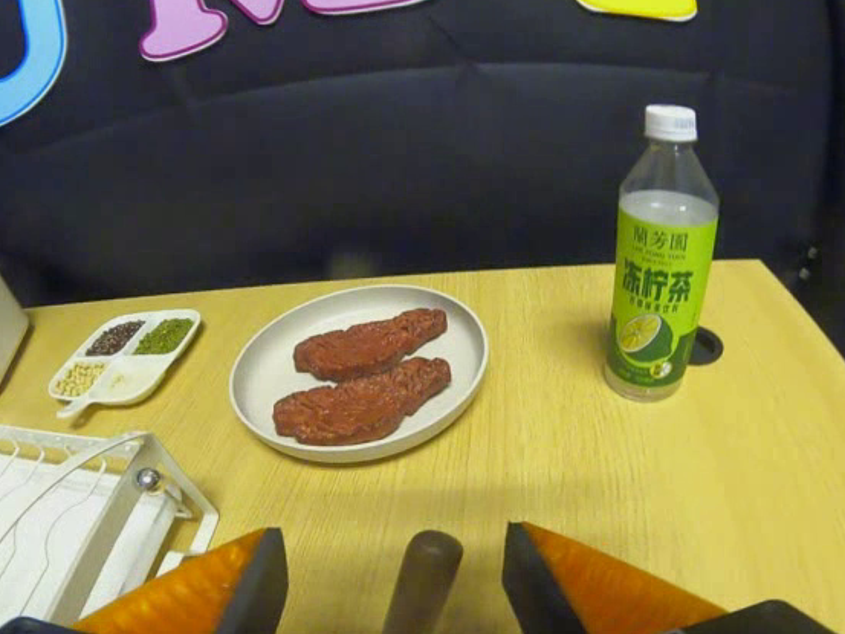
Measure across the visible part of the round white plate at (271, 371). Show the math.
Real span ≈ 19.2 cm
Edge pixels: (235, 410), (486, 338)
Apparent span = √((486 - 235)² + (410 - 338)²) = 261 px
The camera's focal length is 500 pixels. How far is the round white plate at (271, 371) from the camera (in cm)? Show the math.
Distance = focal length × real span / apparent span = 500 × 19.2 / 261 = 36.8 cm
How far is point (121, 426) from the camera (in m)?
0.382
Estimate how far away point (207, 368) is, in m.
0.434
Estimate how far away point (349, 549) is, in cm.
25.1
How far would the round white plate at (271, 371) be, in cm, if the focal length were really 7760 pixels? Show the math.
Distance = focal length × real span / apparent span = 7760 × 19.2 / 261 = 570.9 cm
